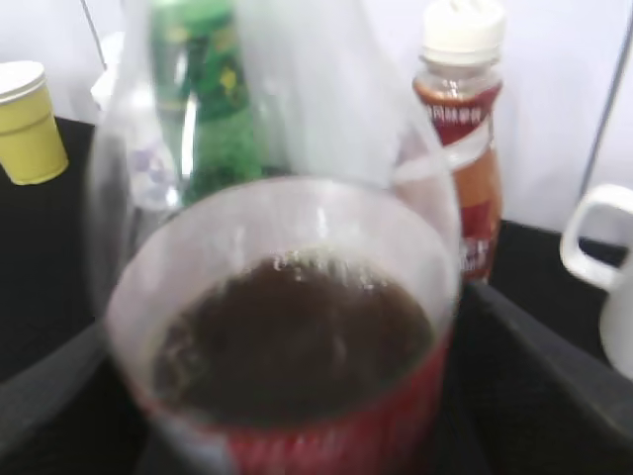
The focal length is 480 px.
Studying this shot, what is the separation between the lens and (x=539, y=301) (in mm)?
295

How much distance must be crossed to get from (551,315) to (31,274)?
0.362 m

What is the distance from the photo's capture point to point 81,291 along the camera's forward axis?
1.133 ft

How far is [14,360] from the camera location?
1.002 ft

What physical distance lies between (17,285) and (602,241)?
0.416 m

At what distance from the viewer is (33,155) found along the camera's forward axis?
1.494 ft

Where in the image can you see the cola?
(296,327)

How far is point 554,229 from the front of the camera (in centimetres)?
35.2

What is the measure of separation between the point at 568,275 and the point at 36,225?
1.360 feet

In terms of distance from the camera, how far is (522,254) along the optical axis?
328mm

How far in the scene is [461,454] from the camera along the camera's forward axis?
23.0 centimetres

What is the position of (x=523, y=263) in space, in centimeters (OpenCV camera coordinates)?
(13.5, 2.9, 32.1)

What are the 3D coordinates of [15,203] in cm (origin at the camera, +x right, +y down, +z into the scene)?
(-27.8, -1.5, 44.9)

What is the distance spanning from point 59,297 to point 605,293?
35.8 centimetres

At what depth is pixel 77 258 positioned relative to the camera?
0.374 meters
